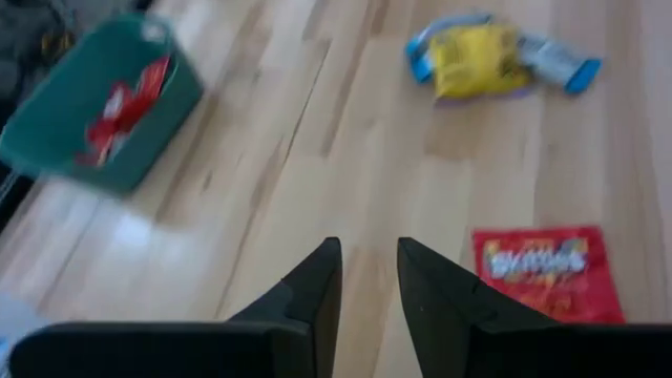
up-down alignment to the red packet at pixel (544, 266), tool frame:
7.0 cm down
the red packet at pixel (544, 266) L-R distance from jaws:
12.9 cm to the right
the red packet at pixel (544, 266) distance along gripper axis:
10.2 cm
